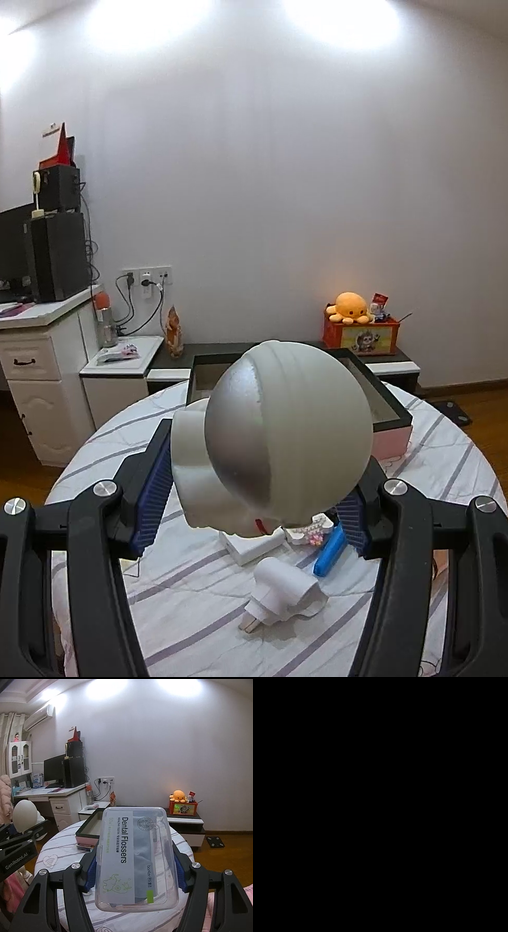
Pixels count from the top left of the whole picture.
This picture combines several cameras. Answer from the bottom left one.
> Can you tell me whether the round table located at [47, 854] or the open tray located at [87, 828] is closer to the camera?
The round table is closer.
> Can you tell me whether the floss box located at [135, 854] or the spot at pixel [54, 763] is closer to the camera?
The floss box located at [135, 854] is closer.
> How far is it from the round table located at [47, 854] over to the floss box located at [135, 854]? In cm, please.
approx 41.9 cm
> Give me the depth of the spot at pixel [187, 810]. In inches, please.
50.0 in from the camera.
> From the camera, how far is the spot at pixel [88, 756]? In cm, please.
Close to 151.2 cm.
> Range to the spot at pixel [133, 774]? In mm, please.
I'd say 1481 mm.
